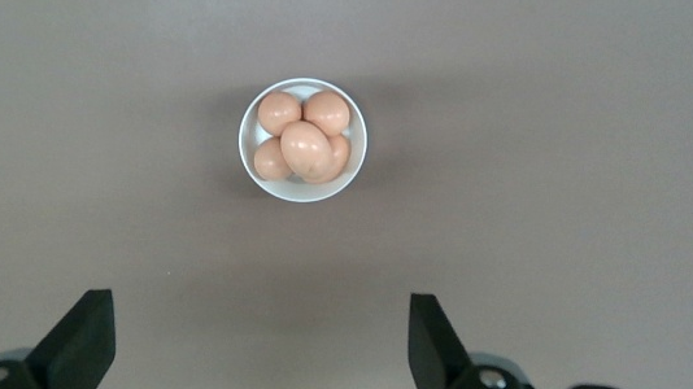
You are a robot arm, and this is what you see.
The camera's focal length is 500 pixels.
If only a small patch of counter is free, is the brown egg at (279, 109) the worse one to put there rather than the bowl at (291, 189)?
no
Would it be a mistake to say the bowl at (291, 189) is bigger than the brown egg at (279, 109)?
no
